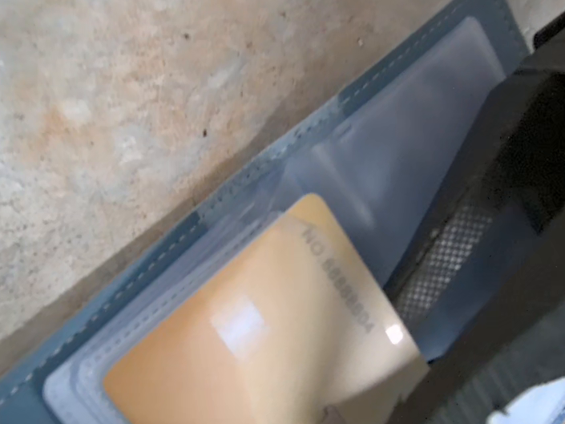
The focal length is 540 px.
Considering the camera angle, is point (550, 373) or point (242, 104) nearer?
point (550, 373)

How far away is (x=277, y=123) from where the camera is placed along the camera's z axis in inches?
5.28

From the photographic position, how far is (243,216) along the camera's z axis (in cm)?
11.7

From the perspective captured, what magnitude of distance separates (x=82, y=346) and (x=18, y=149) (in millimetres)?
38

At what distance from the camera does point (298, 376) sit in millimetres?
108

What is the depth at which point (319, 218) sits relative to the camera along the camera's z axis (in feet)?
0.37

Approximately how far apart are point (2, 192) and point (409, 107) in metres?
0.10

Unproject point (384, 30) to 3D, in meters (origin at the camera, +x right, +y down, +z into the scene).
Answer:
(0.028, -0.048, 0.158)

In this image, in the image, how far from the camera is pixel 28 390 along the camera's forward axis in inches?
3.65

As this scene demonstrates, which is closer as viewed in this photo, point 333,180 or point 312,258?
point 312,258

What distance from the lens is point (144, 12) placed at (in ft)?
0.39

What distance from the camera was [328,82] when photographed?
144mm

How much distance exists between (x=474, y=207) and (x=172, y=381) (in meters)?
0.07

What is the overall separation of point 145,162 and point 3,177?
0.03 m

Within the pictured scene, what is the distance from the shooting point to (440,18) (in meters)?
0.17

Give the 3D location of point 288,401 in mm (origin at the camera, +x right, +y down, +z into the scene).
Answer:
(1, 36, 107)

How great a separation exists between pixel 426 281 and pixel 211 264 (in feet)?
0.15

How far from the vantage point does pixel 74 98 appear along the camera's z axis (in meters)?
0.11

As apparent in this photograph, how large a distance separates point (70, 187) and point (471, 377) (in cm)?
8.1

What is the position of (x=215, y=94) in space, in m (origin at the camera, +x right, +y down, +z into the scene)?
(-0.016, -0.025, 0.126)

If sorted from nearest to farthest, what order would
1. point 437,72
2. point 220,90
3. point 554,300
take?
point 554,300, point 220,90, point 437,72

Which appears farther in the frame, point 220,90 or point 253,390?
point 220,90

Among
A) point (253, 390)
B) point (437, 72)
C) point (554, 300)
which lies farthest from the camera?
point (437, 72)
